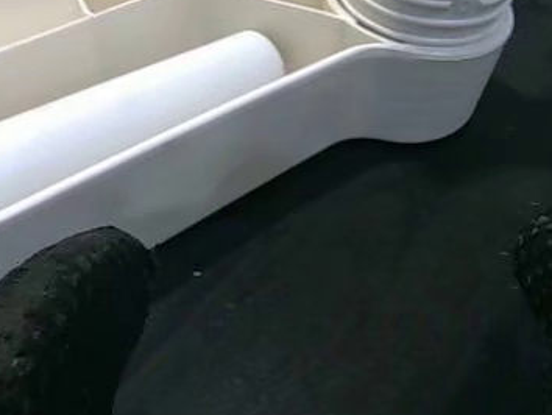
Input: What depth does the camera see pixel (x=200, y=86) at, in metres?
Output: 0.172
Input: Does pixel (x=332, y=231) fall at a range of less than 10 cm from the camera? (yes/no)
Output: no
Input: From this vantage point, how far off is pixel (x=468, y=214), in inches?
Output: 7.0
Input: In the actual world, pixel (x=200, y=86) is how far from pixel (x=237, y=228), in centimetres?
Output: 3.9
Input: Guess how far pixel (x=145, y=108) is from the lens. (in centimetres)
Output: 16.4
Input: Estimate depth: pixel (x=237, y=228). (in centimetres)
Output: 17.1
